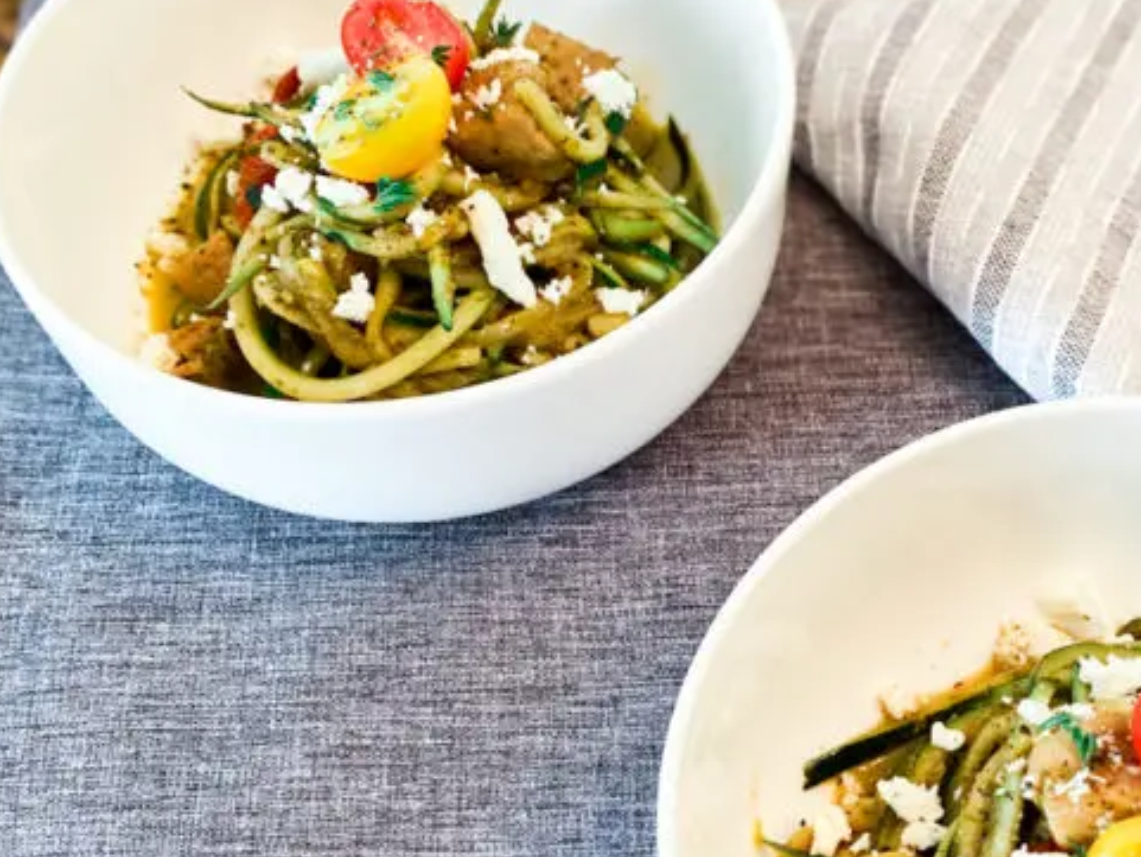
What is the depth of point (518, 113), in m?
0.457
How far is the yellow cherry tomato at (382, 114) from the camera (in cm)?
44.3
